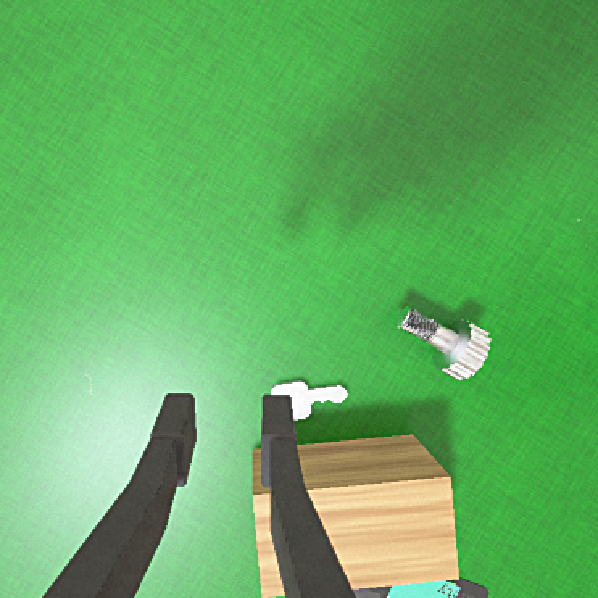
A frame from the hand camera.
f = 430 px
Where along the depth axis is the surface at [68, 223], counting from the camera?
roughly 21.0 cm
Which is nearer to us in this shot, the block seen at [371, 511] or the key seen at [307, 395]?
the block
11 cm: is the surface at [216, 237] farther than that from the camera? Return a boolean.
true
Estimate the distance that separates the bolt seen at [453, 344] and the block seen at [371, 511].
roughly 8.5 cm
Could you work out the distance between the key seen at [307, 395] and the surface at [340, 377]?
roughly 2.1 cm
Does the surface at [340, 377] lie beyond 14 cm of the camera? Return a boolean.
true
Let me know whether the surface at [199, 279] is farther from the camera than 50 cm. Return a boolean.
false
